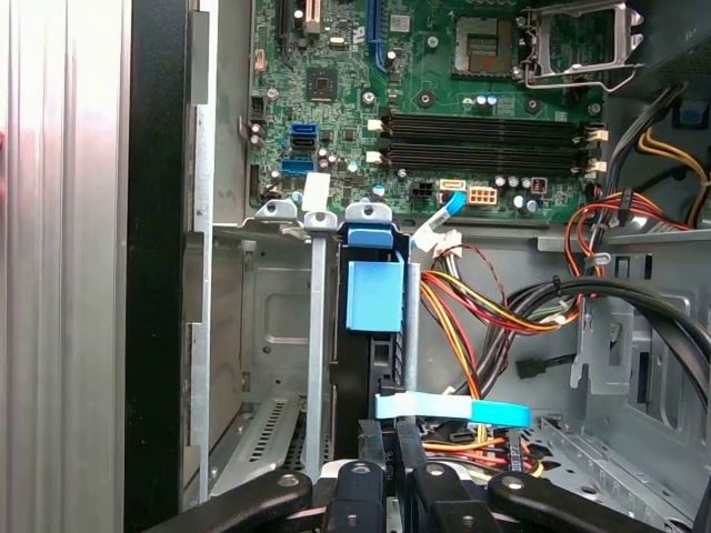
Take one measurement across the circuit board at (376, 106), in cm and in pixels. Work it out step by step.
Physical size ≈ 23.8 cm
Opposite edges: (253, 103), (600, 113)
Apparent size = √((600 − 253)² + (113 − 103)²) = 347 px
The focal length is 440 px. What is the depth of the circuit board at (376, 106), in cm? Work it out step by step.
Distance from the camera = focal length × physical size / apparent size = 440 × 23.8 / 347 = 30.2 cm
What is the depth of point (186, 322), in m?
0.150
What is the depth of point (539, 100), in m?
0.301
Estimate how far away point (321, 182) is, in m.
0.245
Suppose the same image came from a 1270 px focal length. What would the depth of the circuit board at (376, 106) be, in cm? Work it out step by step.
Distance from the camera = focal length × physical size / apparent size = 1270 × 23.8 / 347 = 87.1 cm
